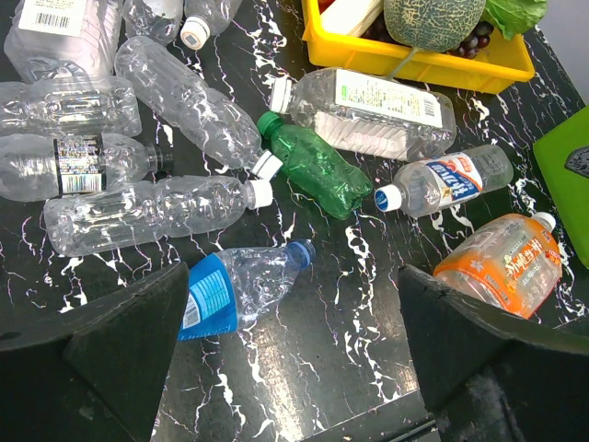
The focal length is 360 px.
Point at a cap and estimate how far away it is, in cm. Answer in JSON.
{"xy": [387, 197], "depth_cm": 42.2}
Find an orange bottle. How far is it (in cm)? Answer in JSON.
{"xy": [506, 266], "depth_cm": 39.5}
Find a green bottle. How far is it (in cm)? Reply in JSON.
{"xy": [316, 168], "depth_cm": 40.4}
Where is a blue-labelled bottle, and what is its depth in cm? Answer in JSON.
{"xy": [236, 284], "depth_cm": 33.7}
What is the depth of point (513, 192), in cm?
54.6
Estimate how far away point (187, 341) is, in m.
0.356
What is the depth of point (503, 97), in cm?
61.6
